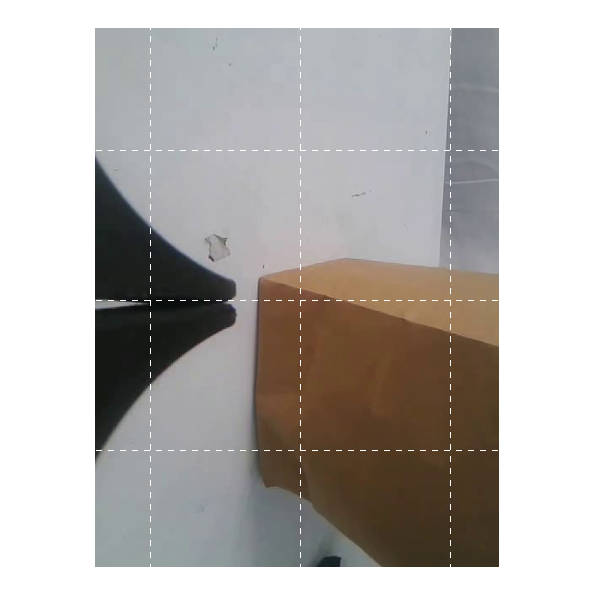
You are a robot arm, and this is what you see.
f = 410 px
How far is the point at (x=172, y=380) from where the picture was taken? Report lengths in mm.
300 millimetres
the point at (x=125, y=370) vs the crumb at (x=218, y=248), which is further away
The crumb at (x=218, y=248)
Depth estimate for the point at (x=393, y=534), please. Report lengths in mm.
273 millimetres
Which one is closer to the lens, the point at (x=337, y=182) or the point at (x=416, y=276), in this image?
The point at (x=416, y=276)
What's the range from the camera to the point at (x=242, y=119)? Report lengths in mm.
309 millimetres
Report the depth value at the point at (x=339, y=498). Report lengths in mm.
312 millimetres
